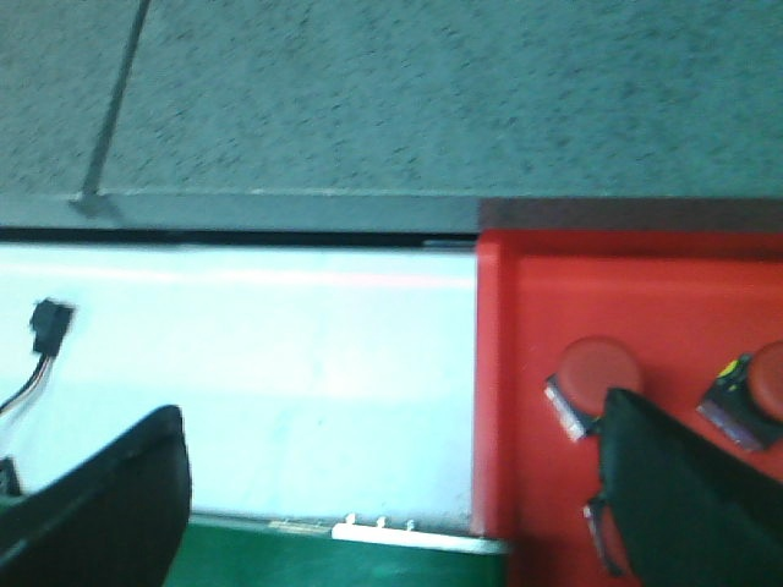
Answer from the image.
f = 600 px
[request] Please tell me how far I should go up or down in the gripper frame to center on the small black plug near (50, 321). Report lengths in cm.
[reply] The gripper should go 10.1 cm down.
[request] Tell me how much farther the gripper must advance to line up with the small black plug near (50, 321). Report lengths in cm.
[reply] 27.9 cm along the approach axis.
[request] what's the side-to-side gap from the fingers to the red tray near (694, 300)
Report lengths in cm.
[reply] Close to 17.4 cm right.
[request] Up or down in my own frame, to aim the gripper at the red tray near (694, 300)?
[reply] Go down.
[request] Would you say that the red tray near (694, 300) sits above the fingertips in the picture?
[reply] Yes.
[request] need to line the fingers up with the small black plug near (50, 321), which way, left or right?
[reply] Easy: left.
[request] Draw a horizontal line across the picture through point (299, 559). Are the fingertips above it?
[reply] Yes.
